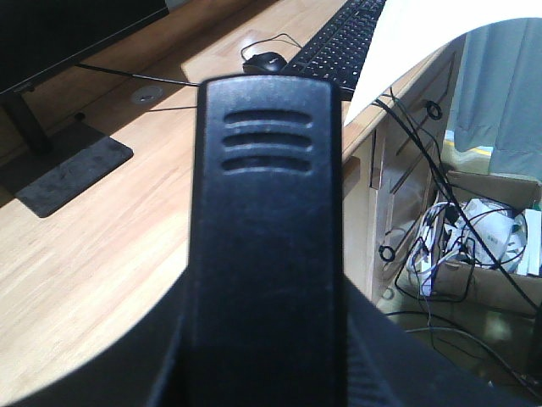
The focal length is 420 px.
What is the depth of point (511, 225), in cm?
114.2
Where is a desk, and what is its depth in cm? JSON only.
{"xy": [93, 246], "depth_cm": 55.1}
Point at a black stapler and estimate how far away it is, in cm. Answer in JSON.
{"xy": [267, 212], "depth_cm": 8.9}
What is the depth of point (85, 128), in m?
0.760
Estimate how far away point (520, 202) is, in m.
1.294
